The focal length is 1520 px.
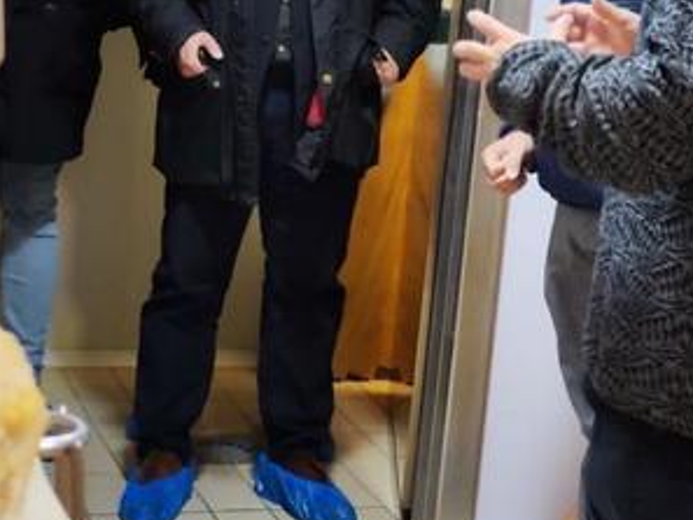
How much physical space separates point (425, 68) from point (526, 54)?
199 centimetres

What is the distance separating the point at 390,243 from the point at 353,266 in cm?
12

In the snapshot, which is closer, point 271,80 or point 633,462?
point 633,462

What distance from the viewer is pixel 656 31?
1.59 meters

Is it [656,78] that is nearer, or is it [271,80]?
[656,78]

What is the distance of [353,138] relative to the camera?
9.66ft

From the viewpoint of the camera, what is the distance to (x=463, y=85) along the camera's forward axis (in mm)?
2843

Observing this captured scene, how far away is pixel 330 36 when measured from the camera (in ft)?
9.34

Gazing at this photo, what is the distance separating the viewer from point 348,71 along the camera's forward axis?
288 cm

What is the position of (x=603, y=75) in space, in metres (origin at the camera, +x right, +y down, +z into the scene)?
(0.26, -0.19, 1.59)

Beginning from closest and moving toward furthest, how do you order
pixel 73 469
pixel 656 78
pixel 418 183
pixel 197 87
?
pixel 73 469
pixel 656 78
pixel 197 87
pixel 418 183

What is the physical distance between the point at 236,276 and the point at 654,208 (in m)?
2.36

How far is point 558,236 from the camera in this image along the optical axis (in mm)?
2498

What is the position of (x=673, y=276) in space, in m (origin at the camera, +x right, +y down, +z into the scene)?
(0.34, 0.02, 1.64)

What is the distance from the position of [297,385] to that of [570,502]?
0.60 m

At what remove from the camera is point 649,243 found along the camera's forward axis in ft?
5.46

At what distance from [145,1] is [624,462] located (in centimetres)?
146

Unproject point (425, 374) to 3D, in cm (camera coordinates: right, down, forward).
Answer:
(15, 22, 293)

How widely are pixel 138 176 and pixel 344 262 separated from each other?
0.63 m

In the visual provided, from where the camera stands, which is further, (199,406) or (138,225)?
(138,225)

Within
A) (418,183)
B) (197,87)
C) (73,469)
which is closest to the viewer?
(73,469)

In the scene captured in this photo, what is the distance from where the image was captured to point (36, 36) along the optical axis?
114 inches

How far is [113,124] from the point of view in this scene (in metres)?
3.74
